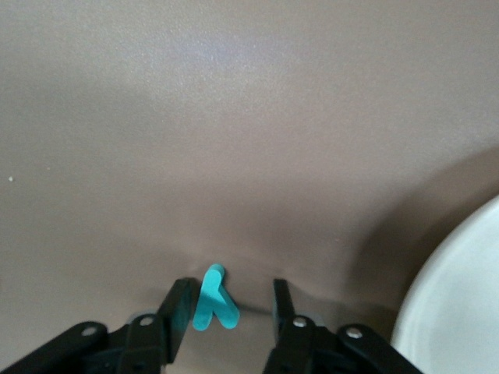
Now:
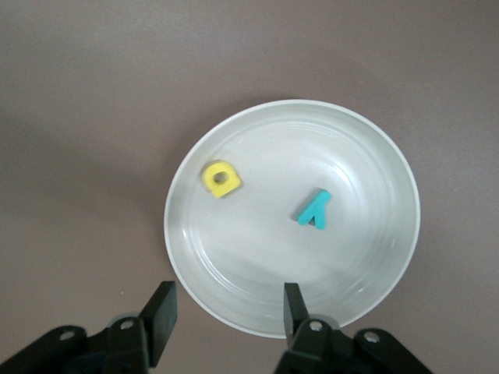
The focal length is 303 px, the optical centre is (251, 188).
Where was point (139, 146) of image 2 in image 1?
[312, 244]
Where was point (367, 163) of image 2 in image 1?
out of view
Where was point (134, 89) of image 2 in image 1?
[302, 156]
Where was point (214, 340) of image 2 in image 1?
out of view
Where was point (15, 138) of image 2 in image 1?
[121, 249]
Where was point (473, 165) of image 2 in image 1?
out of view
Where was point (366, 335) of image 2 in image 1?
on the gripper
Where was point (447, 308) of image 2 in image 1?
out of view
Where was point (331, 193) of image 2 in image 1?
out of view
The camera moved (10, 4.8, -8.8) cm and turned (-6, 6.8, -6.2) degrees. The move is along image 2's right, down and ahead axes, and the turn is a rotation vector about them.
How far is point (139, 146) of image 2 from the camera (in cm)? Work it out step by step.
Same point in image 1: (312, 244)
Lens distortion: small
With the camera's turn undone = (312, 244) rotated by (6, -6.8, 6.2) degrees = (270, 215)
Shift in x = 270 − 139 = 131 px
Pixels from centre = 270 − 251 = 19 px
Depth = (focal length × move right − pixels from centre × move ahead) / shift = (303 × 10 − 19 × (-8.8)) / 131 = (3030 − (-167.2)) / 131 = 3197.2 / 131 = 24.4 cm
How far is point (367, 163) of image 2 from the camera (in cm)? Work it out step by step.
Same point in image 1: out of view, so can't triangulate
Depth by eye ≈ 23.8 cm
